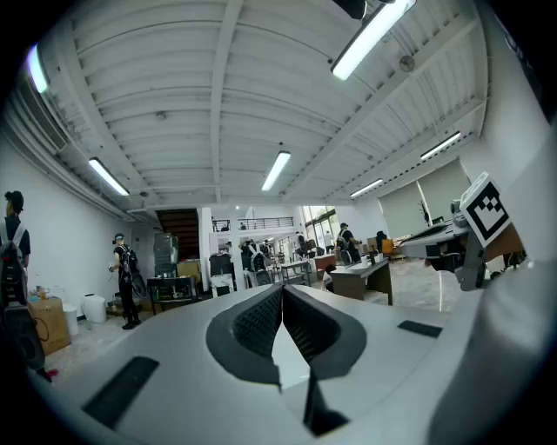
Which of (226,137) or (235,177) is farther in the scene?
(235,177)

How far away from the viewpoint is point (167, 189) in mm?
2482

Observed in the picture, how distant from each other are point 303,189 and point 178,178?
10.538 feet

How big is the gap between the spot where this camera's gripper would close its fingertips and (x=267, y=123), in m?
2.02

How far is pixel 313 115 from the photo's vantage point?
59.58 inches

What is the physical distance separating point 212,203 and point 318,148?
109.16 inches

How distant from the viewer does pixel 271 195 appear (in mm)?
4001

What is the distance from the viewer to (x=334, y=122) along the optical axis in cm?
166.0

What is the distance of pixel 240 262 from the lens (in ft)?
10.10

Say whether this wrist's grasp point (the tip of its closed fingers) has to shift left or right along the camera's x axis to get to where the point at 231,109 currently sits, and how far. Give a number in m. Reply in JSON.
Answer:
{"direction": "left", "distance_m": 0.591}

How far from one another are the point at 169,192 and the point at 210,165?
1.48 meters

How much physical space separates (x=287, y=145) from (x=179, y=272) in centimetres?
357.7

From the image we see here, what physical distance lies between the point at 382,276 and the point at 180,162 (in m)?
3.76

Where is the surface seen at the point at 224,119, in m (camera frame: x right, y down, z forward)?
(-0.707, -1.289, 1.382)

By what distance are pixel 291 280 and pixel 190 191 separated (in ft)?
11.59

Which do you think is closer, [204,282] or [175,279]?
[175,279]

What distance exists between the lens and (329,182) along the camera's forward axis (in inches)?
145.02

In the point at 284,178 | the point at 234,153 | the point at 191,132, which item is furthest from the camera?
the point at 284,178

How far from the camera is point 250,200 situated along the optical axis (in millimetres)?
3655

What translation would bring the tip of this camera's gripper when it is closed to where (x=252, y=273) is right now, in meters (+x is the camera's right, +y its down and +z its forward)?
(-0.593, 1.124, 2.581)

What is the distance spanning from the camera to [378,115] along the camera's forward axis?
4.661ft

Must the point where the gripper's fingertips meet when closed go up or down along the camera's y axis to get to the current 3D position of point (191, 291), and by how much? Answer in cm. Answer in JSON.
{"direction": "down", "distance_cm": 150.3}

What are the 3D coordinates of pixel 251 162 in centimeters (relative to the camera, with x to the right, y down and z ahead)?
(-53.0, -108.8, 235.2)

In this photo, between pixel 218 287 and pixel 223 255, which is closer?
pixel 218 287

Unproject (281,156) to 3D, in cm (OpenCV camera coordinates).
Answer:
(2.5, -95.6, 187.0)

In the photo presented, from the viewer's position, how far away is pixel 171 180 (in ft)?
7.38

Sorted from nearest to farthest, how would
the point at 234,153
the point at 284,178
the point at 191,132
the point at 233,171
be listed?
the point at 191,132 < the point at 234,153 < the point at 233,171 < the point at 284,178
